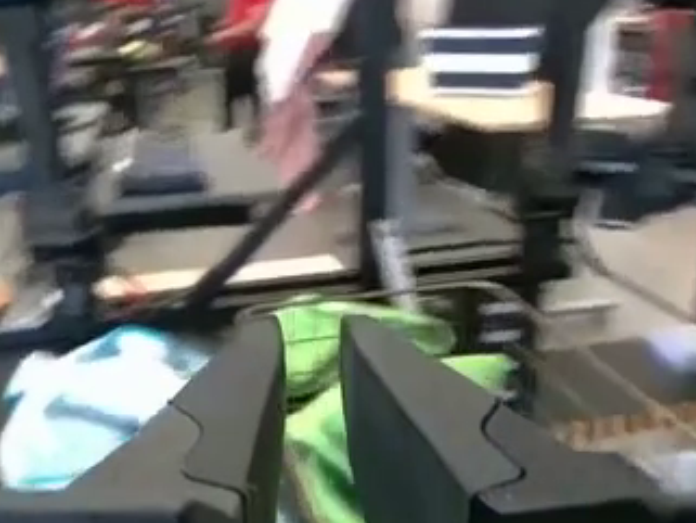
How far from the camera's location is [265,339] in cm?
9.5

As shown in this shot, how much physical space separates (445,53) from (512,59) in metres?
0.240

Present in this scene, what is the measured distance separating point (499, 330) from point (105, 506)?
0.925m

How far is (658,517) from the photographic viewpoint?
3.9 cm

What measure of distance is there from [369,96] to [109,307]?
0.396 meters

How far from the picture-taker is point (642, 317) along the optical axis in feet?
8.770

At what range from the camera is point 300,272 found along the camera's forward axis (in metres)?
0.943

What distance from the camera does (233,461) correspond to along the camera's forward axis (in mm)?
63

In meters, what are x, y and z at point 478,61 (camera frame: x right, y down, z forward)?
(0.467, -0.733, 2.624)

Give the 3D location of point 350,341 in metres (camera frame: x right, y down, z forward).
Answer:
(0.000, 0.011, 0.099)

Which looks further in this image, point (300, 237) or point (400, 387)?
point (300, 237)

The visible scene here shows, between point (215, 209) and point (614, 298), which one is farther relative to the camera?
point (614, 298)

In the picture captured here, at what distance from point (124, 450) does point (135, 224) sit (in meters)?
1.119

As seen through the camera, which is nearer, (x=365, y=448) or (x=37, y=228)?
(x=365, y=448)

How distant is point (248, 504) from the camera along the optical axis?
0.061 meters

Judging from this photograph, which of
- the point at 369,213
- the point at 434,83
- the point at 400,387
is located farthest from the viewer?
the point at 434,83

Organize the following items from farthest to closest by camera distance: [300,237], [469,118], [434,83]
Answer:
[434,83] > [469,118] > [300,237]

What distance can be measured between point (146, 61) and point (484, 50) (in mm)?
2293

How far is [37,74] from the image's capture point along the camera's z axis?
0.641 m

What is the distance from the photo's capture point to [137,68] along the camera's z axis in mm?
4014

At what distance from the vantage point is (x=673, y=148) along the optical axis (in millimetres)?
584

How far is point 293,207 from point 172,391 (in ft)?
1.004

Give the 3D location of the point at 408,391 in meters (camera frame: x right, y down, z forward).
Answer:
(0.006, 0.014, 0.080)
